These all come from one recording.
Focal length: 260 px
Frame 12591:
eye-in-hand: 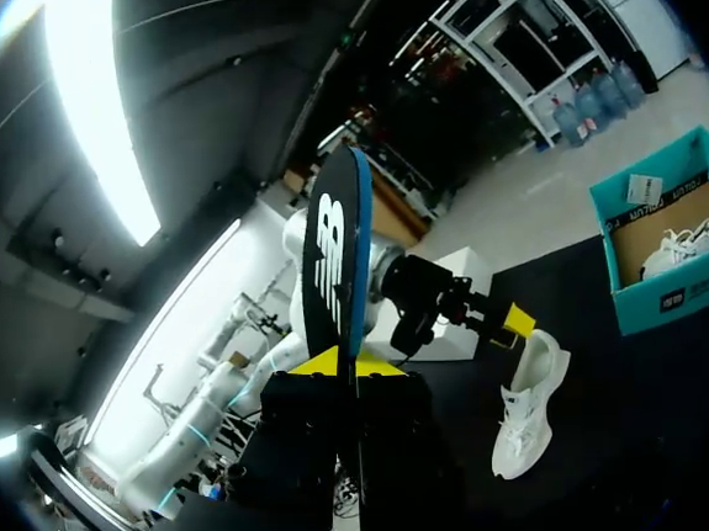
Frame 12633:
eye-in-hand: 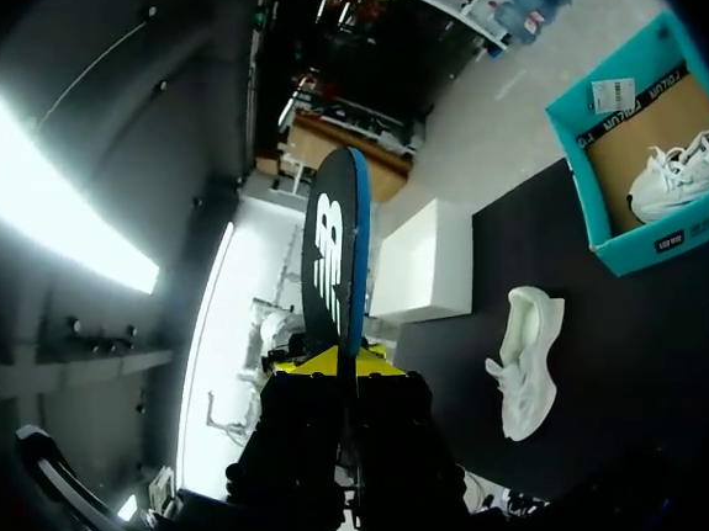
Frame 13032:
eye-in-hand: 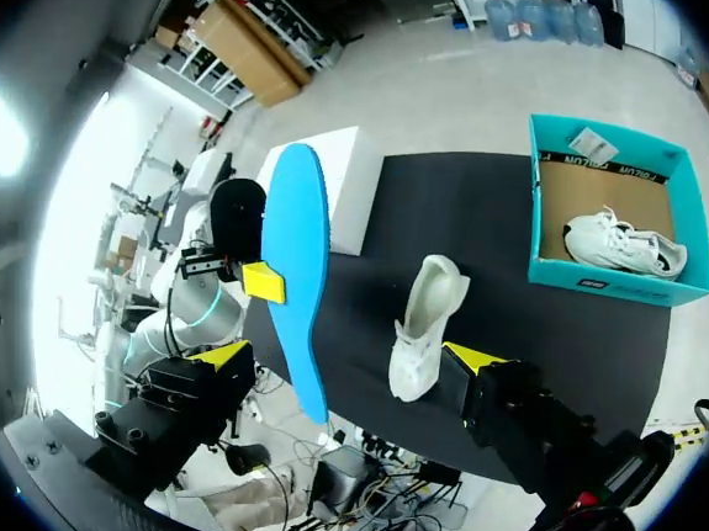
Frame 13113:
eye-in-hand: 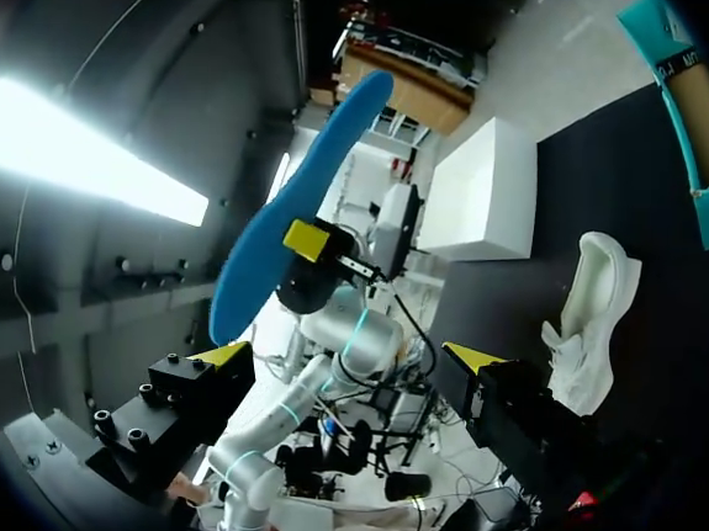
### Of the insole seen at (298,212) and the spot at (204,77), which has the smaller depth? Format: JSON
{"result": "insole seen at (298,212)"}

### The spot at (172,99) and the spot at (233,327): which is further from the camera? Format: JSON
{"result": "spot at (172,99)"}

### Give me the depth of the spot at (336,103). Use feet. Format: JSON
{"result_ft": 14.7}

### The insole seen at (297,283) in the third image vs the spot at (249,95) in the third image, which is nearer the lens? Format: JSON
{"result": "insole seen at (297,283) in the third image"}

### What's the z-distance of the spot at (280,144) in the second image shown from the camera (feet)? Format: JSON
{"result_ft": 13.9}

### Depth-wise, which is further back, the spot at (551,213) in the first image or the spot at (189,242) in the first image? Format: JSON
{"result": "spot at (189,242) in the first image"}

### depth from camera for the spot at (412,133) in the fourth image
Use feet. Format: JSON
{"result_ft": 15.7}

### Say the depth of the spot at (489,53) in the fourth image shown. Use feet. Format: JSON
{"result_ft": 7.2}

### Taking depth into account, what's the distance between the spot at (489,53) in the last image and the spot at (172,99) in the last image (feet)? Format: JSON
{"result_ft": 13.0}

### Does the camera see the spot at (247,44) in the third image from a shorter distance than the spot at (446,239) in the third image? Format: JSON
{"result": false}

